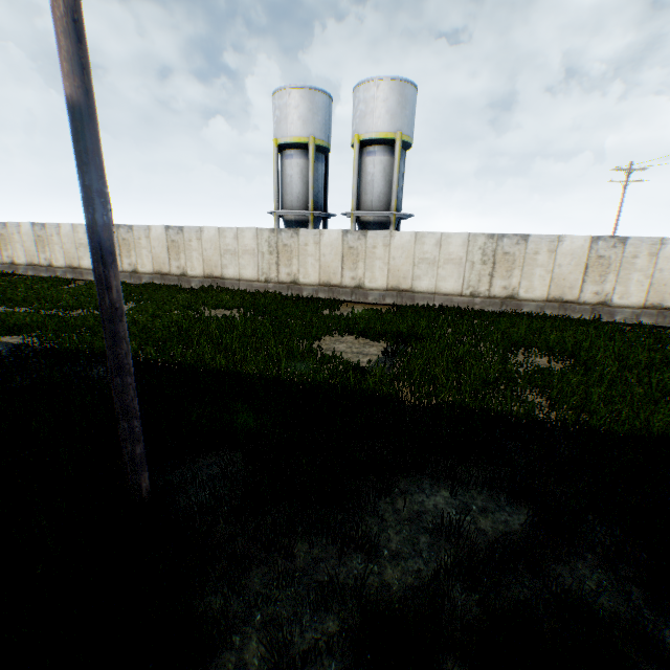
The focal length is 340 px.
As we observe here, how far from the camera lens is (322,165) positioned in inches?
948

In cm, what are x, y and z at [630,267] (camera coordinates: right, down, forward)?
(1253, -286, 1420)

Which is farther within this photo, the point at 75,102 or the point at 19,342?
the point at 19,342

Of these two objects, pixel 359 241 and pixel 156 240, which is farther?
pixel 156 240

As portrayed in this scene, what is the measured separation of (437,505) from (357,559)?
1344 mm

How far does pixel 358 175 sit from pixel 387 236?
7.91 meters

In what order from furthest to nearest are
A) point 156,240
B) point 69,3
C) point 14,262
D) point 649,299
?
point 14,262
point 156,240
point 649,299
point 69,3

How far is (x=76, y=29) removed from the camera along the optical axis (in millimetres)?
2684

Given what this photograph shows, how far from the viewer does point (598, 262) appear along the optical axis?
1447 cm

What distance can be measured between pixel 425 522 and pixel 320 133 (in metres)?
24.5

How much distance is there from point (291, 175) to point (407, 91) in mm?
8824

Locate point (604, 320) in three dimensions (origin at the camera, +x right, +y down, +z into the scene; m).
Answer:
(12.01, -0.63, 14.92)

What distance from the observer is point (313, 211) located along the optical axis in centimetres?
2309

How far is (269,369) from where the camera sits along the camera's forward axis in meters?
8.21

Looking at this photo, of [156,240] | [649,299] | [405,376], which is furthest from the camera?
[156,240]

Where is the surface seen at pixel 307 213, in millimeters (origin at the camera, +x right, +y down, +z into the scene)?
(-1936, -8510, 23375)

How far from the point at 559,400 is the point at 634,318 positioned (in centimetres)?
1156

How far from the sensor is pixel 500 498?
4480 millimetres

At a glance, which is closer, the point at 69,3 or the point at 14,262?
the point at 69,3

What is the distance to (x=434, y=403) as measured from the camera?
21.8ft

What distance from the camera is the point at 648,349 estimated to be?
34.8 feet

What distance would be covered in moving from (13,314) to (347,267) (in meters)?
14.0

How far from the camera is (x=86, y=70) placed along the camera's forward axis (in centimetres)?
278
